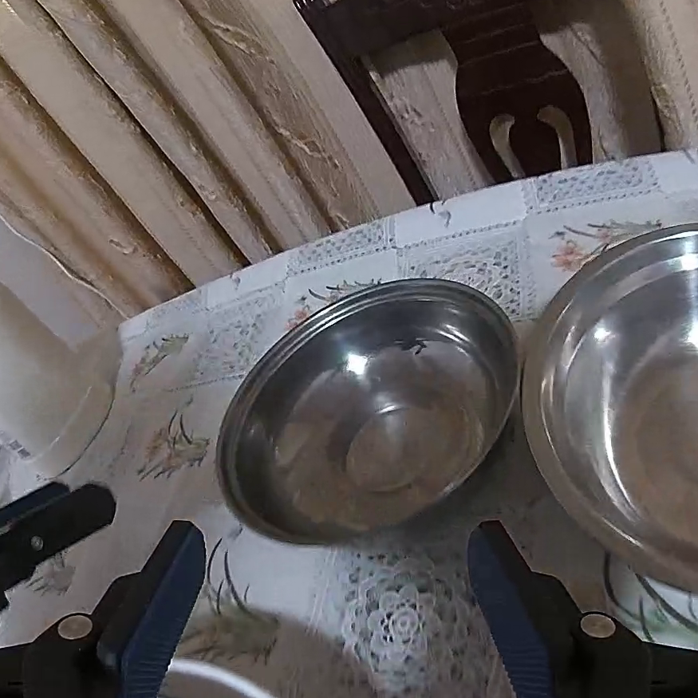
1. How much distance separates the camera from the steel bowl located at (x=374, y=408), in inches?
About 10.4 in
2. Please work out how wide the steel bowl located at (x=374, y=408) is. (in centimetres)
About 14.3 cm
